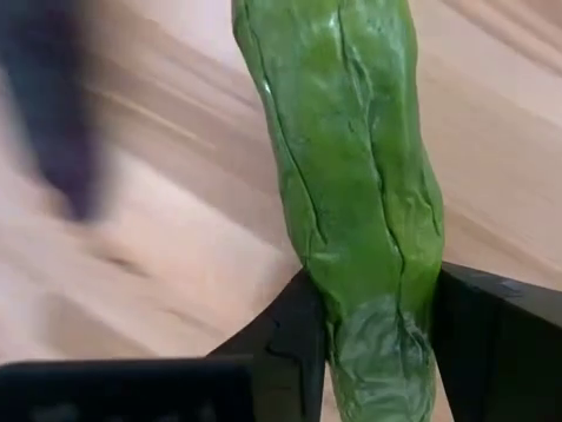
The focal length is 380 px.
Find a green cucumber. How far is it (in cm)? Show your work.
Position in the image: (346, 190)
Edges: (286, 219), (440, 194)
Size in the image = √((440 - 286)² + (219 - 194)²) = 156 px
Real size ≈ 3.5 cm
Depth = focal length · real size / size in the image = 380 · 3.5 / 156 = 8.5 cm
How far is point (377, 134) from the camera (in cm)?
7.7
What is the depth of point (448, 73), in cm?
12.2
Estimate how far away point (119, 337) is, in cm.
19.4
